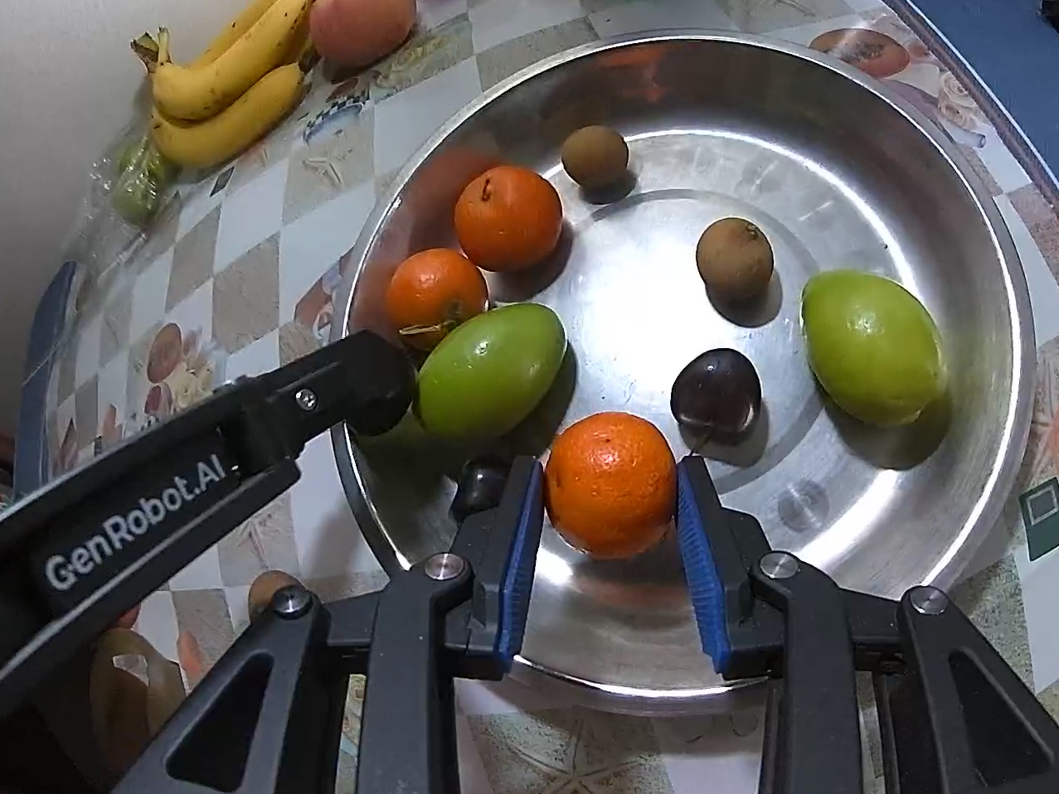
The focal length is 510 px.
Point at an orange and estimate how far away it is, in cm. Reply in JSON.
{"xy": [612, 465], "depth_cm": 11.0}
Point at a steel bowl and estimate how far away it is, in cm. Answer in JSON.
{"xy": [778, 136], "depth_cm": 18.3}
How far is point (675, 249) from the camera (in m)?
0.184
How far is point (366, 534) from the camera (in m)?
0.141
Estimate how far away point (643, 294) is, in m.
0.182
